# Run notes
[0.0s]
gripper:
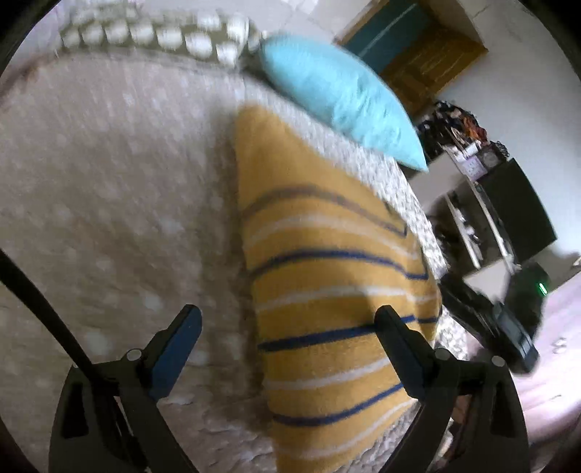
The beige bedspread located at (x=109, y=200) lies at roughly 13 cm from the camera.
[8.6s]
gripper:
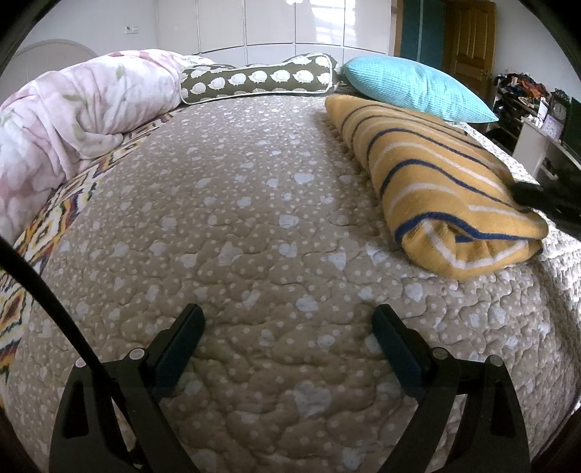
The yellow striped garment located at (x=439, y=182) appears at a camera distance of 10 cm.
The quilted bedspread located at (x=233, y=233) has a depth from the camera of 15 cm.
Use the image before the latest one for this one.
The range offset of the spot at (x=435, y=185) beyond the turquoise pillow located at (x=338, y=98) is 108 cm.
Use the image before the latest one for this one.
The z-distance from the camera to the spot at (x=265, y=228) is 14 cm.
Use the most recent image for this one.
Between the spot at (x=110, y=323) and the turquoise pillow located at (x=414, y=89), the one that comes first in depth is the spot at (x=110, y=323).
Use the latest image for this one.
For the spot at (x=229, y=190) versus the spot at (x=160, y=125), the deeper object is the spot at (x=160, y=125).
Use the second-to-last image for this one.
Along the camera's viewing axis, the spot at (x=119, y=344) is 9 cm out.
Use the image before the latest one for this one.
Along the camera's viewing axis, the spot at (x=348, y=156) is 37 cm out.
